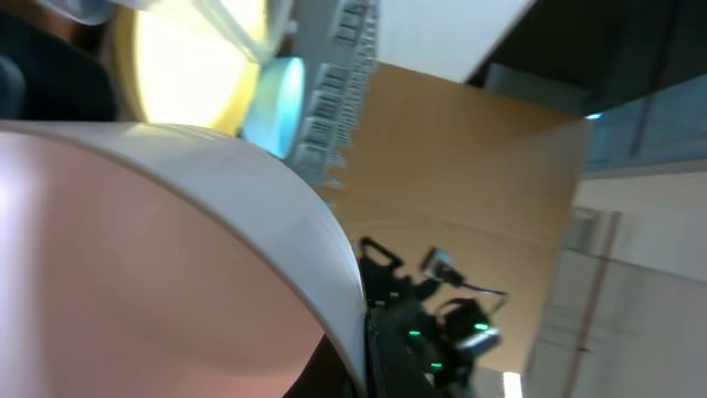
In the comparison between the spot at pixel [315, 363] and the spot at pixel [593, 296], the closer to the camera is the spot at pixel [315, 363].
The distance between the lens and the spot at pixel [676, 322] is 238 cm.
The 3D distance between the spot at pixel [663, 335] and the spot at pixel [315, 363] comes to 325 cm.
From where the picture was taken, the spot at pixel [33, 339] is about 11 cm away.
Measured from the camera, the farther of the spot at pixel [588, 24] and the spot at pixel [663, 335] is the spot at pixel [663, 335].
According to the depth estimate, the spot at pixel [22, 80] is 16 cm from the camera.
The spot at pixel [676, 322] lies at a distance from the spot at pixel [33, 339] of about 329 cm.
